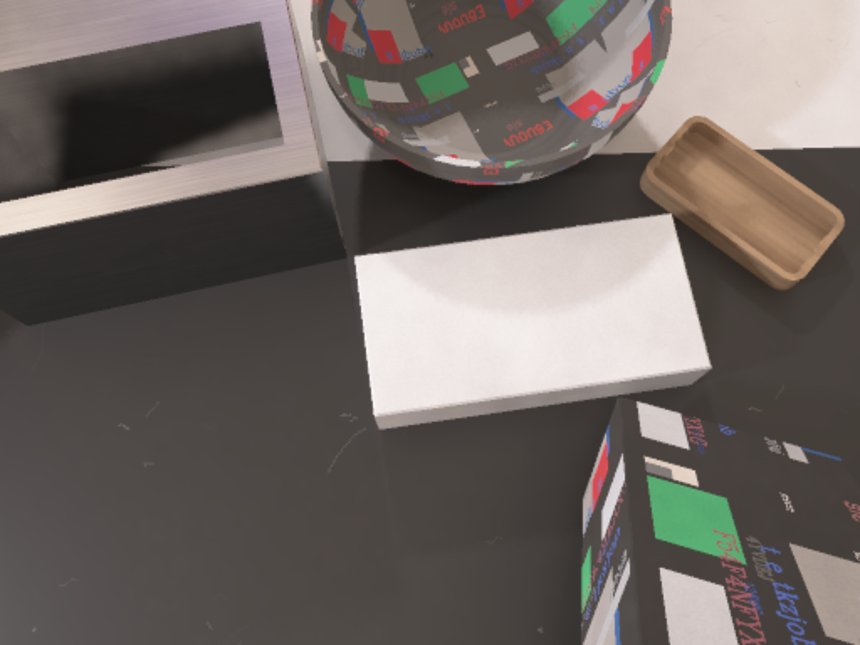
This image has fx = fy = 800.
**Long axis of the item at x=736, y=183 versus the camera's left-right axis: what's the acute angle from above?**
41 degrees

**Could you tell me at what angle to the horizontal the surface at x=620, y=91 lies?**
55 degrees

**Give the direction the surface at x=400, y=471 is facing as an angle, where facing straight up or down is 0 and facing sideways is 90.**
0 degrees

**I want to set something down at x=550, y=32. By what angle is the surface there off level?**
35 degrees

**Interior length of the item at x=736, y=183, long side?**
68 mm

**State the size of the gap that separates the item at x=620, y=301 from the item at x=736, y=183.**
14 mm

